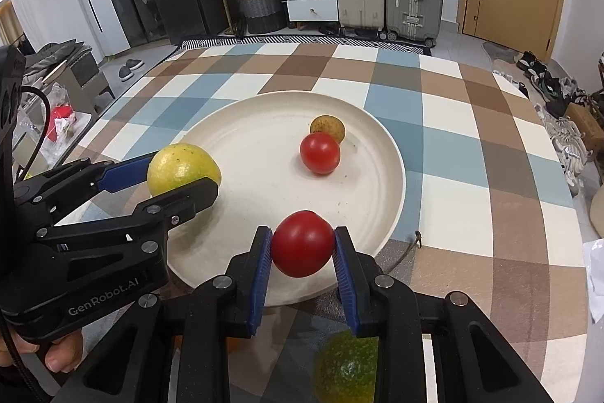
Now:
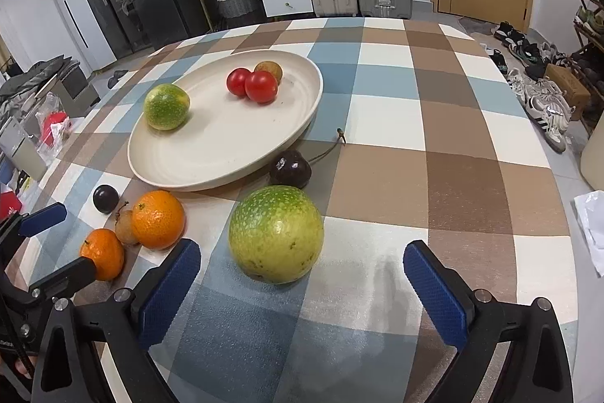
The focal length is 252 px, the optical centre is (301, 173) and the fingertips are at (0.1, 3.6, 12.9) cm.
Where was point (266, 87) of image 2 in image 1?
[329, 157]
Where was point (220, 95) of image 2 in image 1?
[263, 147]
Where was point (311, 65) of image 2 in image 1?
[384, 134]
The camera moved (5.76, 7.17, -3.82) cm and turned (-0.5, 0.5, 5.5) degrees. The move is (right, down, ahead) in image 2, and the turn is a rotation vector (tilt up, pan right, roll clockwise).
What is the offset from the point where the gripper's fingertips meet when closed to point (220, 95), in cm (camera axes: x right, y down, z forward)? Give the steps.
In image 1: (263, 147)
Lens distortion: too large to triangulate
Depth ≈ 29.0 cm
Right of the camera ≈ -10.0 cm
Down from the camera ≈ -9.6 cm
Offset = (right, down, depth) − fingertips = (-10.0, -9.6, 29.0) − (0.1, 3.6, 12.9) = (-10.1, -13.2, 16.1) cm
If I closed now, would that point be between the fingertips? no
